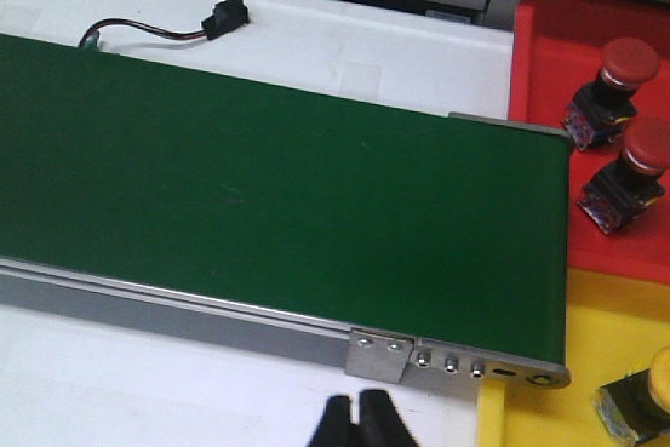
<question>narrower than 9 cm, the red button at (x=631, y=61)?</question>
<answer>Yes</answer>
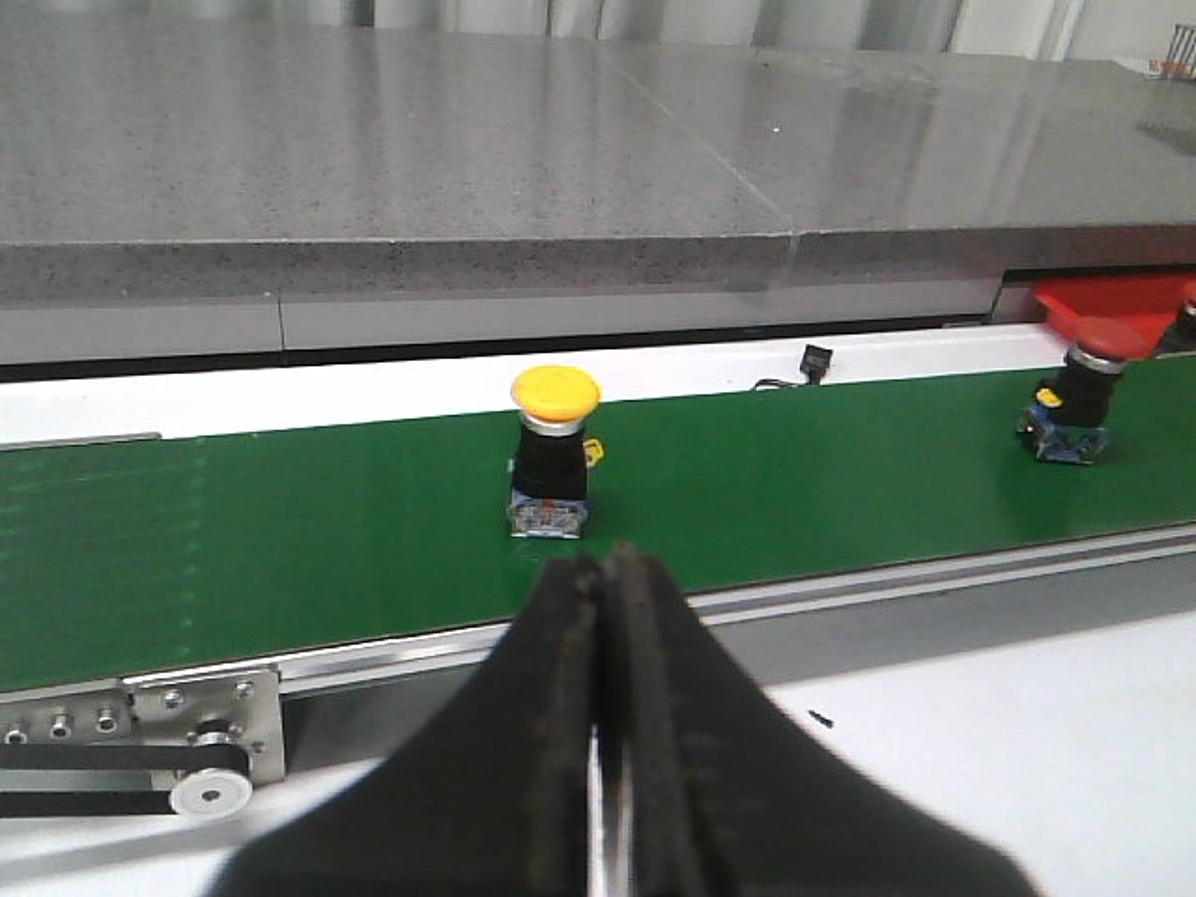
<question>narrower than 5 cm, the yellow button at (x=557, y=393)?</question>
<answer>Yes</answer>
